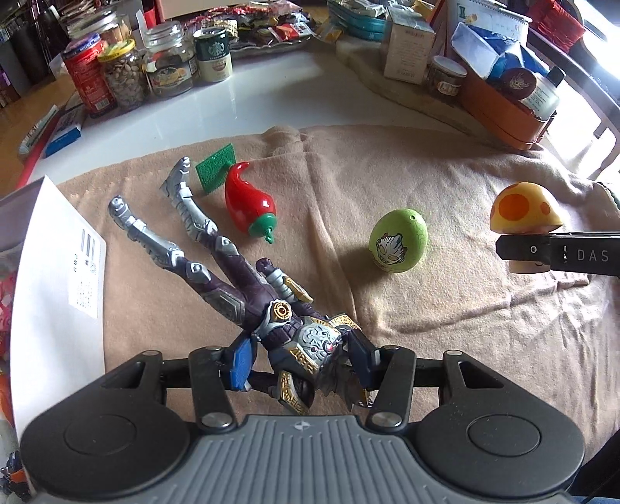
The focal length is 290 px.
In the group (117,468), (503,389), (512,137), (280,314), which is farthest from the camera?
(512,137)

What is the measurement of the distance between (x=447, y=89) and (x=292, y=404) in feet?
1.390

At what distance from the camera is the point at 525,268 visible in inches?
6.44

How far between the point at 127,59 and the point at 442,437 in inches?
20.44

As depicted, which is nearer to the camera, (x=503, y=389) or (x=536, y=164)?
(x=503, y=389)

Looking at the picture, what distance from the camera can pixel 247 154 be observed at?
1.021 feet

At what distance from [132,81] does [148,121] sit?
8.4 centimetres

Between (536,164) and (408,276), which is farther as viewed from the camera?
(536,164)

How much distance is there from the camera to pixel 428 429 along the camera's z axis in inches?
2.18

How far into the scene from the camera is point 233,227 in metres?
0.267

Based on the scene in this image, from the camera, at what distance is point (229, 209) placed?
9.93 inches

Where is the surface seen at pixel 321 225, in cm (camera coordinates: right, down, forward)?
(1.6, -4.1, 26.5)

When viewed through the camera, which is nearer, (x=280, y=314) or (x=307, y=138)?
(x=280, y=314)

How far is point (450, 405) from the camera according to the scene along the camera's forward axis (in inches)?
2.44

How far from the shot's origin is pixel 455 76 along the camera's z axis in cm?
29.0

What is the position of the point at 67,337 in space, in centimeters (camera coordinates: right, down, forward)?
(-18.0, 5.2, 16.0)

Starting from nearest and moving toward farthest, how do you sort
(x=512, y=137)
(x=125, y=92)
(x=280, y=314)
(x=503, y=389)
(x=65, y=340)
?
(x=503, y=389)
(x=280, y=314)
(x=65, y=340)
(x=512, y=137)
(x=125, y=92)

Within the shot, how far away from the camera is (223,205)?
27.8 cm

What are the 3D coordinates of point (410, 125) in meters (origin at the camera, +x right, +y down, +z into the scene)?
(0.152, -0.203, 0.352)

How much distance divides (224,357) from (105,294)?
0.699 ft

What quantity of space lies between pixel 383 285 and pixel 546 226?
0.488 ft

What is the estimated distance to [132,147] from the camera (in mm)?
324

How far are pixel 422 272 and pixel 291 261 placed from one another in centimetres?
12.3
